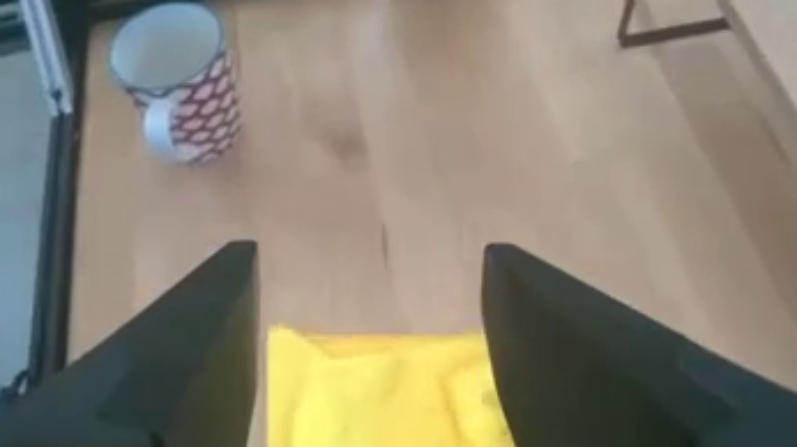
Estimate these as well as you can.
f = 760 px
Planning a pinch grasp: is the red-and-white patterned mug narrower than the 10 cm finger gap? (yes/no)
Yes
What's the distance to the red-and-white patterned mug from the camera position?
53.6 cm
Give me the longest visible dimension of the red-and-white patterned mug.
11.9 cm
